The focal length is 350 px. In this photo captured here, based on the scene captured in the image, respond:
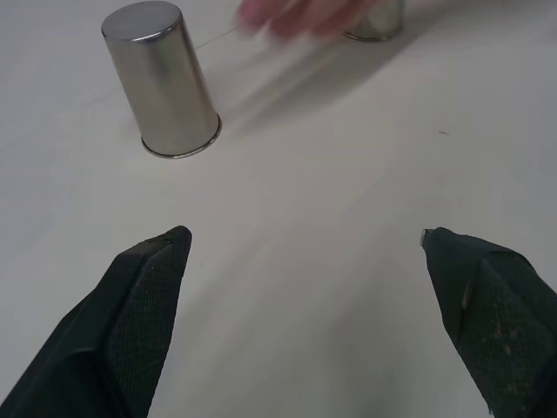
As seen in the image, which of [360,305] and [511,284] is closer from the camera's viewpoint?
[511,284]

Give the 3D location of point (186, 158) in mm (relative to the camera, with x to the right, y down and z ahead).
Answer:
(-62, -35, 233)

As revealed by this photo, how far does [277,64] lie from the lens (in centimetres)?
29.1

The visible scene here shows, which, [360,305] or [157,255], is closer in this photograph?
[157,255]

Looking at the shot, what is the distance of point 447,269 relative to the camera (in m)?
0.086

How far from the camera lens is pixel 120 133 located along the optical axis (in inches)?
9.96

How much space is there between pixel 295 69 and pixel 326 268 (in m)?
0.189

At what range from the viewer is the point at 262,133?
242 millimetres

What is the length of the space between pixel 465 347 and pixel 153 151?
0.721 feet

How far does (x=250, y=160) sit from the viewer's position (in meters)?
0.227

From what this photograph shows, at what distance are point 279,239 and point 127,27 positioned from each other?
0.145 metres

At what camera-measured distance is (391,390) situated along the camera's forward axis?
0.349 ft

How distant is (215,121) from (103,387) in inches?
8.26

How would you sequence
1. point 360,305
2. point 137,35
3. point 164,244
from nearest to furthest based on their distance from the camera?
point 164,244, point 360,305, point 137,35

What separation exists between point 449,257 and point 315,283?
0.084 meters

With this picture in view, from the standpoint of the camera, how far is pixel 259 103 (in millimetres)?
262

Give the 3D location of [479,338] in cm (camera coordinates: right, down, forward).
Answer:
(4.3, 2.8, 7.3)

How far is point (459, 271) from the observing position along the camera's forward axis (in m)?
0.081

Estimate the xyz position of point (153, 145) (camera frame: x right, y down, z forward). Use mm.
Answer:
(-85, -44, 234)

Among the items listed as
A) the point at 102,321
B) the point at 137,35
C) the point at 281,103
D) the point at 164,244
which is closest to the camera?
the point at 102,321

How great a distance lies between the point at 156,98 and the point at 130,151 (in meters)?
0.051

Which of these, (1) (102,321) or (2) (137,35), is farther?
(2) (137,35)

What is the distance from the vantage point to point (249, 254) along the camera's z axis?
0.181m
